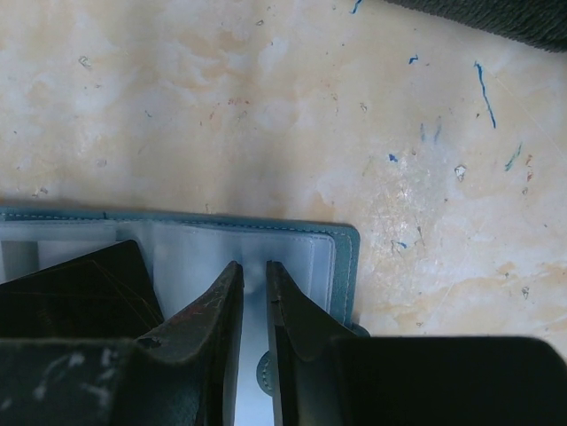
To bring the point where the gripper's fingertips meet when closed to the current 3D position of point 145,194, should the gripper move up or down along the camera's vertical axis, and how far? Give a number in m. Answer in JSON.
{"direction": "up", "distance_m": 0.029}

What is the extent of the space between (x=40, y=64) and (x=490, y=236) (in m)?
0.187

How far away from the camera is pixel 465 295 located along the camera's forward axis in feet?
0.517

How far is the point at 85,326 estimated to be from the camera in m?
0.140

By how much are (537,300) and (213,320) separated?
138 millimetres

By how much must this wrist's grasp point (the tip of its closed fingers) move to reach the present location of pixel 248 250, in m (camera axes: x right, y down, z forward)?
(-0.003, -0.006, 0.006)

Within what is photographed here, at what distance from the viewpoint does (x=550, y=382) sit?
33 mm

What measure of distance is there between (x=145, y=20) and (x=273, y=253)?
0.328ft

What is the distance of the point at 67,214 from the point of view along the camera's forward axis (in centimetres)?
15.4

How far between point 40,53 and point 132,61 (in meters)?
0.037

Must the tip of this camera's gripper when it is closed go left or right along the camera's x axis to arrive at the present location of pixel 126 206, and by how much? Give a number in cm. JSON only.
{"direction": "left", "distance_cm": 5.4}

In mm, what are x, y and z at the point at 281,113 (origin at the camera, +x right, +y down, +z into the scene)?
(-1, -37, 144)

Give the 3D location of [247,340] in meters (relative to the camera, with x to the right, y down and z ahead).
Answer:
(-0.015, 0.054, 0.162)

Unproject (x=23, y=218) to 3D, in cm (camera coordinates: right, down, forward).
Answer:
(-10.9, 0.2, 15.4)

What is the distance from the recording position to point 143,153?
0.488ft

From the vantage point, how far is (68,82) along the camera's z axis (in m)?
0.144

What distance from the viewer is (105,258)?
145 mm

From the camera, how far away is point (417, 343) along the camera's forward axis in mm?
35

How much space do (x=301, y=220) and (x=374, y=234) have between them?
0.096 ft

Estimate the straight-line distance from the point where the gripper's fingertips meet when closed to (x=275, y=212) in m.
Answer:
0.023

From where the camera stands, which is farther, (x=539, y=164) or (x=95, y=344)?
(x=539, y=164)

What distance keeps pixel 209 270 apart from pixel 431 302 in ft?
0.302

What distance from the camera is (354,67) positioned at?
14.0 cm

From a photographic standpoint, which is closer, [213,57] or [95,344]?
[95,344]
